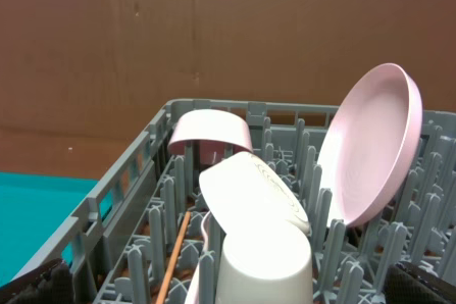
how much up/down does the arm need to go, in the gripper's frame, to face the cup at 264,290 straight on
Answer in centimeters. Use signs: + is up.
-8.1

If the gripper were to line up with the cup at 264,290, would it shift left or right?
right

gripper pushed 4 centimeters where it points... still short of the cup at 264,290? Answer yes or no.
Yes

